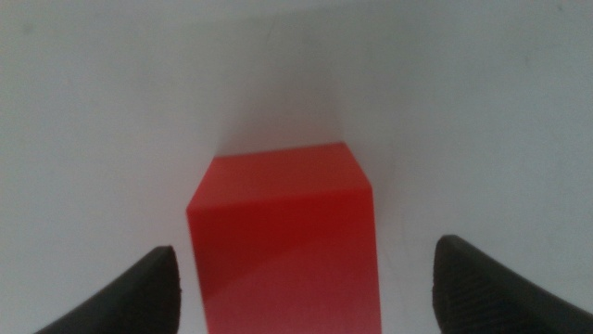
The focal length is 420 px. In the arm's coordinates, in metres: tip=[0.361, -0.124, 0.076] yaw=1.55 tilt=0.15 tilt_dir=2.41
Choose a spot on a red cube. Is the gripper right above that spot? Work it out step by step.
Red cube: pixel (282, 236)
Going straight down, the gripper lands at: (310, 276)
Gap right in the image ≈ -0.007 m
Gap up in the image ≈ 0.014 m
Image right, in the arm's axes = (cos(yaw), sin(yaw)) = (cos(1.55), sin(1.55)) = (0.021, 1.000)
Image up, in the arm's axes = (-sin(yaw), cos(yaw)) = (-1.000, 0.021)
Move = gap right × image right + gap up × image up = -0.007 × (0.021, 1.000) + 0.014 × (-1.000, 0.021) = (-0.014, -0.007) m
New position = tip + move = (0.361, -0.124) + (-0.014, -0.007) = (0.347, -0.131) m
Distance to move = √((-0.014)² + (-0.007)²) = 0.016 m
Lined up (within 0.02 m)? 0.016 < 0.02, so yes
